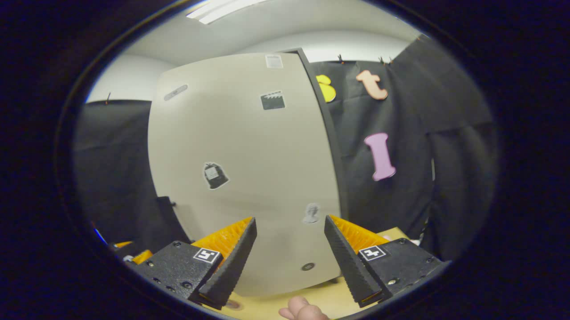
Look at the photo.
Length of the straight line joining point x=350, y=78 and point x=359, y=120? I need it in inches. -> 16.0 in
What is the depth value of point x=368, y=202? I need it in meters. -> 0.738 m
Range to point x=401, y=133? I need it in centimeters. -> 69.6 cm
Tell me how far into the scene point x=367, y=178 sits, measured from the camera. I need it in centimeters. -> 75.6 cm
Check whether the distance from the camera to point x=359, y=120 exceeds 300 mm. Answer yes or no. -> yes
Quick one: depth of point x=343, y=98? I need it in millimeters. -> 829 mm
